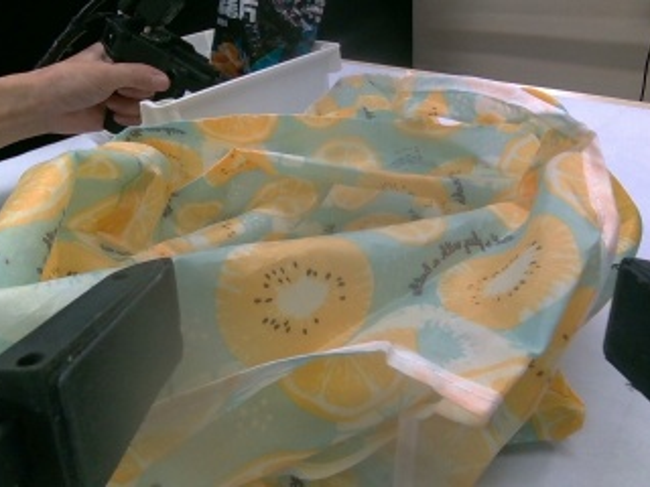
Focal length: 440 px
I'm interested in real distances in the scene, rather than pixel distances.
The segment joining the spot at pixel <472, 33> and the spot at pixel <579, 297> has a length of 1630 millimetres.
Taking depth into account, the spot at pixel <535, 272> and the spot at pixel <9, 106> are 436 millimetres apart.
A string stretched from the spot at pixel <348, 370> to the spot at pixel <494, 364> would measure 41 millimetres.
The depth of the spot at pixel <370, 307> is 151 millimetres.
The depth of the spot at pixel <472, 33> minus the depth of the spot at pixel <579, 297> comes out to 1378 millimetres.
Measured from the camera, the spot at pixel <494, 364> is 121 millimetres away.
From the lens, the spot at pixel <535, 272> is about 139 millimetres away.
